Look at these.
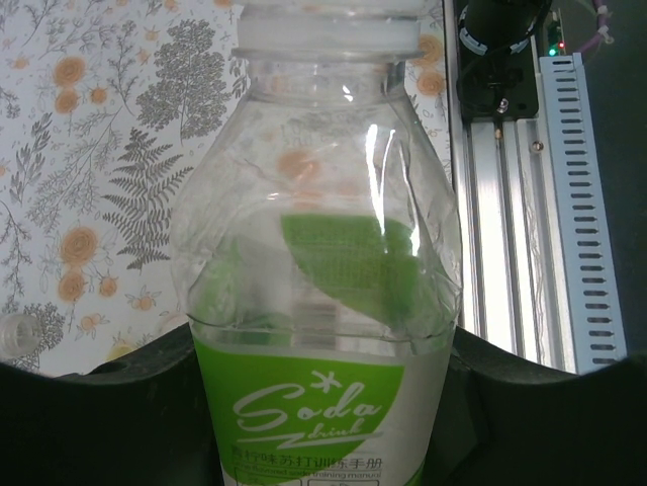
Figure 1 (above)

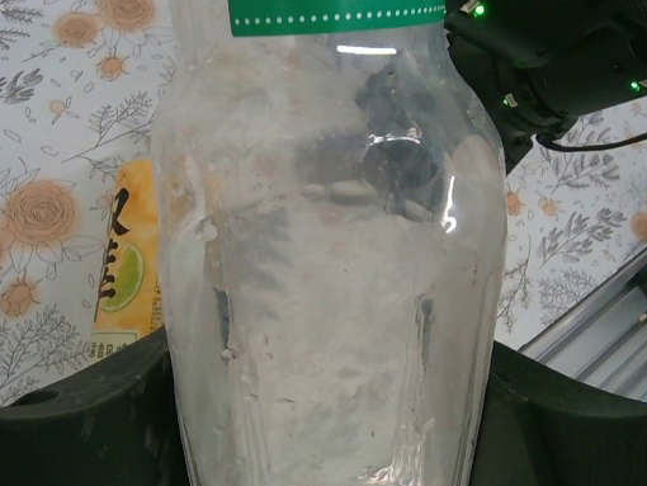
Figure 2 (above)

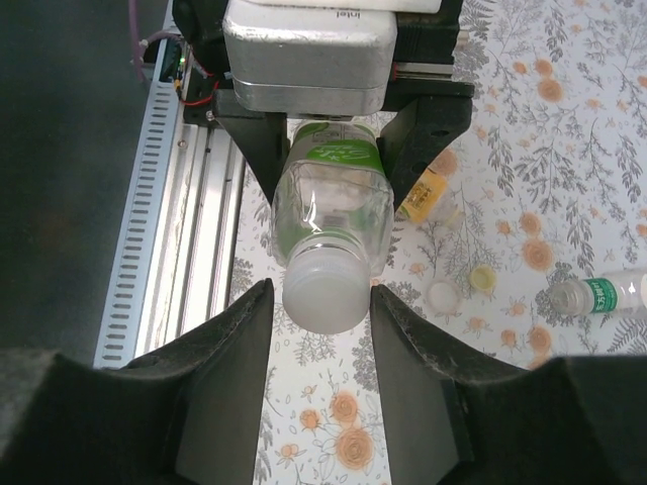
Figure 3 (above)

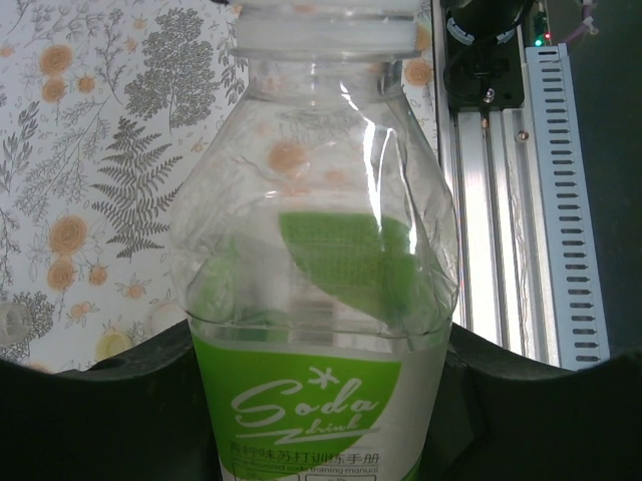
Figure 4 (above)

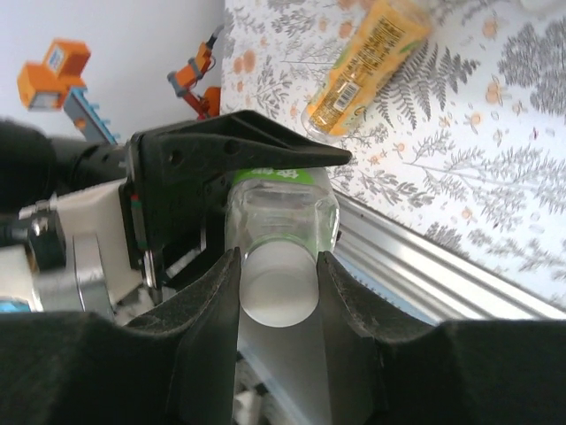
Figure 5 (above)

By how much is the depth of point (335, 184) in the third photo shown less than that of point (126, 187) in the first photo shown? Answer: 24.1 centimetres
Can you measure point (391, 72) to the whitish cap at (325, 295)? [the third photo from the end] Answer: 8.7 centimetres
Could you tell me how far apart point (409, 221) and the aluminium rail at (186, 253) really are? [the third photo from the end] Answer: 27.2 centimetres
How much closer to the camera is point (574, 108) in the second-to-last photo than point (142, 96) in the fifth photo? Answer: 32.7 centimetres
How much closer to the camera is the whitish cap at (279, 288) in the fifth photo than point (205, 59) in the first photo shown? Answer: 30.8 centimetres
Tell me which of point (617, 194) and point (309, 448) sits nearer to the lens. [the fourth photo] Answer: point (309, 448)
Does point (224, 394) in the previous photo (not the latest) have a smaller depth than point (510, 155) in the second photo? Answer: yes
